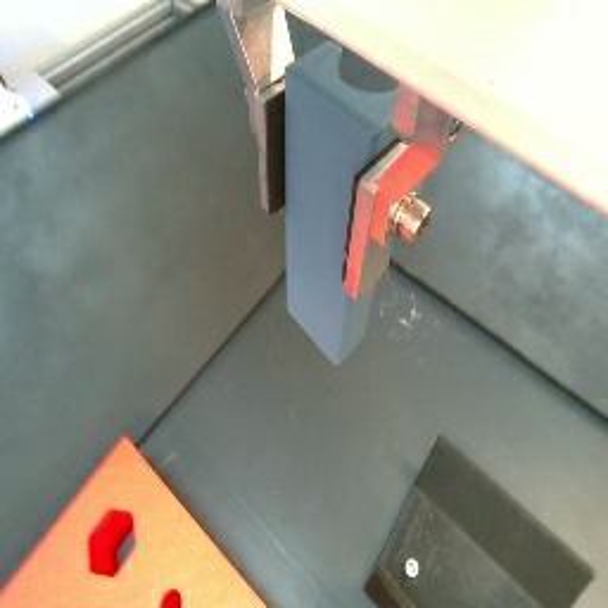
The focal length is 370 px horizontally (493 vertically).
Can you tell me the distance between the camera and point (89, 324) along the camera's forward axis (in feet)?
1.03

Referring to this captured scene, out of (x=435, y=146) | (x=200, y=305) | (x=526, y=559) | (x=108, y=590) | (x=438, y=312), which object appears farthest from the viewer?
(x=438, y=312)

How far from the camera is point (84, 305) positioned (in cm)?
31.3

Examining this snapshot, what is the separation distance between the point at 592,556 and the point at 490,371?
132mm

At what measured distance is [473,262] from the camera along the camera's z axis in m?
0.38

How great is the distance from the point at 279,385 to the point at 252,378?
27 millimetres

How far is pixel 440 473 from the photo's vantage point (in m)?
0.30

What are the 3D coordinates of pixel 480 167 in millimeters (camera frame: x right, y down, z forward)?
(186, -106, 375)

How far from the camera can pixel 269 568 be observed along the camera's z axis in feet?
0.98

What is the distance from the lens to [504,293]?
14.47 inches

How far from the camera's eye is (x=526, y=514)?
275mm

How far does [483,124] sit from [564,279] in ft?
1.14

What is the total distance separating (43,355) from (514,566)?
1.279ft

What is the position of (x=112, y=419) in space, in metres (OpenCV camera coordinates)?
(-0.163, 0.075, 0.327)

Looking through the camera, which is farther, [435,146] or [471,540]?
[471,540]

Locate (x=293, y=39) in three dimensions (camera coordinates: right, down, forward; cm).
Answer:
(-0.4, -22.7, 41.9)

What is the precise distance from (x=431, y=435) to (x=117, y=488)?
26.7 centimetres

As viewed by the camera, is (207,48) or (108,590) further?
(207,48)

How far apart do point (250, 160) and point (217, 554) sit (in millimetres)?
282

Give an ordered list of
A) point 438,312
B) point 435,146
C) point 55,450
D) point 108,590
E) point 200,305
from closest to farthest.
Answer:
point 435,146, point 108,590, point 55,450, point 200,305, point 438,312

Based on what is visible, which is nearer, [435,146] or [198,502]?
[435,146]

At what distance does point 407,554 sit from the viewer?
293 mm

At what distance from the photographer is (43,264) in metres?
0.30
